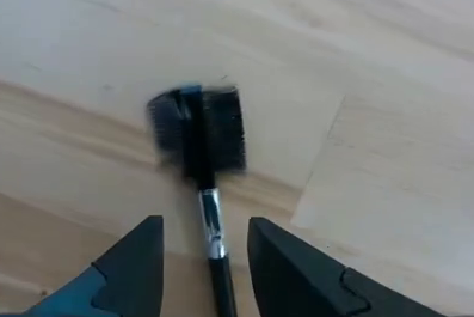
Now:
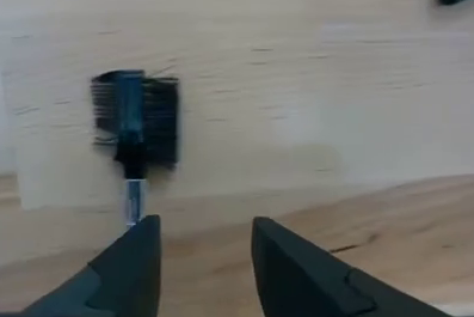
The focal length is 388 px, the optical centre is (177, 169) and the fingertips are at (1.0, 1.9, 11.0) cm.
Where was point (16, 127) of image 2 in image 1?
[324, 155]
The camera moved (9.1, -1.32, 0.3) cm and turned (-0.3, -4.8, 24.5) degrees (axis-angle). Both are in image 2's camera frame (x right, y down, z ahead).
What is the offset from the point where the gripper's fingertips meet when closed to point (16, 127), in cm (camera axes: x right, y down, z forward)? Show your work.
Same point in image 1: (324, 155)
Lens distortion: small
Corrected for the turn = (324, 155) rotated by (0.3, 4.8, -24.5) degrees = (341, 84)
Shift in x = 341 - 16 = 325 px
Pixels from centre = 341 - 177 = 164 px
Depth = (focal length · move right - pixels from centre · move ahead) / shift = (388 · 9.1 - 164 · 0.3) / 325 = (3530.8 - 49.2) / 325 = 3481.6 / 325 = 10.7 cm
Right of the camera = (x - centre x) · depth / focal length = (16 - 177) · 10.7 / 388 = -4.4 cm
Down from the camera = (y - centre y) · depth / focal length = (127 - 169) · 10.7 / 388 = -1.2 cm
Offset = (right, down, depth) - fingertips = (-4.4, -1.2, 10.7) - (1.0, 1.9, 11.0) = (-5.4, -3.1, -0.3) cm
Between the fingers? no
